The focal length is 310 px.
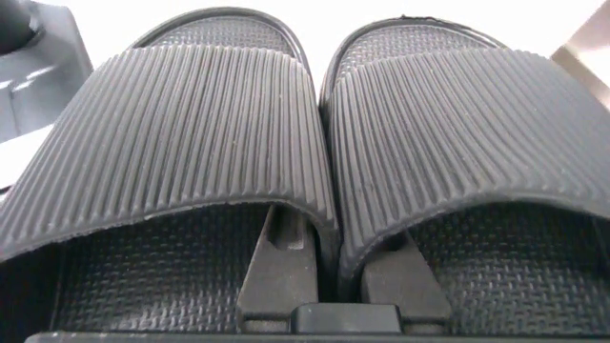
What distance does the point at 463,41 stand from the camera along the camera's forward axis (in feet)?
0.430

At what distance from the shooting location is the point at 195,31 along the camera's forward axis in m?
0.126

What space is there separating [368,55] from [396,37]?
1.9 centimetres

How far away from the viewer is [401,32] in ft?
0.444

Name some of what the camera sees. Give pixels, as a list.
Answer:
- black slippers (210, 142)

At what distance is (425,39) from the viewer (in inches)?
5.16

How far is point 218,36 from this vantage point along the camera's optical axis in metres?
0.125

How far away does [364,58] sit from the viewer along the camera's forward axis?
12.4 centimetres

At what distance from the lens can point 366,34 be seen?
137 mm

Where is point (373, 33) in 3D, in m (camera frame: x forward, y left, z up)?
(0.137, -0.030, 0.059)

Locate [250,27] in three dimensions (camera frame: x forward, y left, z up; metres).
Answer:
(0.129, 0.022, 0.059)

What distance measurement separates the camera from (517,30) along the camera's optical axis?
1.266 ft
